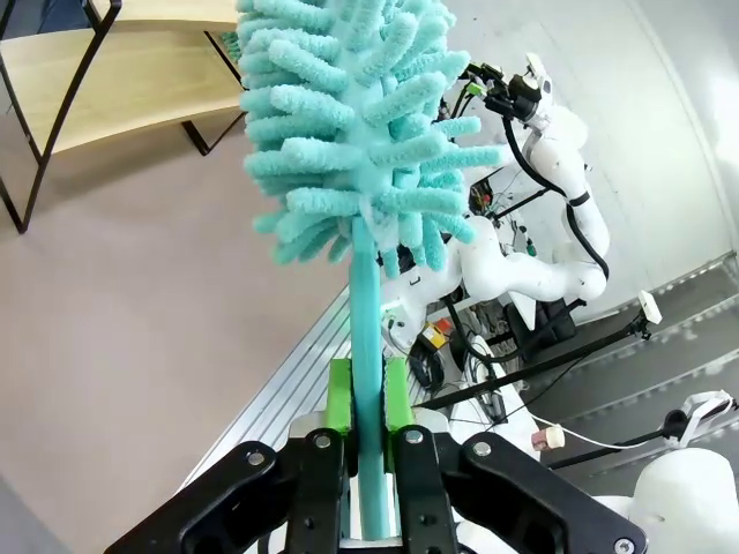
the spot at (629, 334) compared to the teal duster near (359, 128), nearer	teal duster near (359, 128)
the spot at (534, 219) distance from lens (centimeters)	354
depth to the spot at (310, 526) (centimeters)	8
